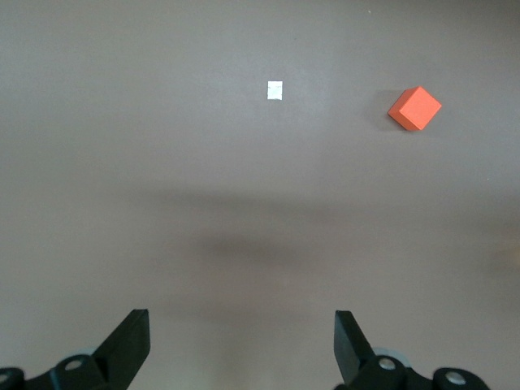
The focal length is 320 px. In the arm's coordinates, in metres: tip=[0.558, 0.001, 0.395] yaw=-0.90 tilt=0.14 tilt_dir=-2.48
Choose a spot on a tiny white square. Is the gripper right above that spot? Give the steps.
Tiny white square: at (275, 87)
Going straight down, the gripper lands at: (256, 183)
Gap right in the picture ~ 0.035 m
Gap up in the picture ~ 0.161 m
Picture right, in the arm's axes = (cos(yaw), sin(yaw)) = (cos(-0.90), sin(-0.90)) = (0.622, -0.783)
Picture up, in the arm's axes = (-sin(yaw), cos(yaw)) = (0.783, 0.622)
Move = gap right * picture right + gap up * picture up = 0.035 * (0.622, -0.783) + 0.161 * (0.783, 0.622) = (0.148, 0.073) m
Goal = tip + move = (0.558, 0.001) + (0.148, 0.073) = (0.706, 0.074) m
Length of the move = sqrt(0.148**2 + 0.073**2) = 0.165 m
Lined up (within 0.02 m)? 0.165 >= 0.02, so no
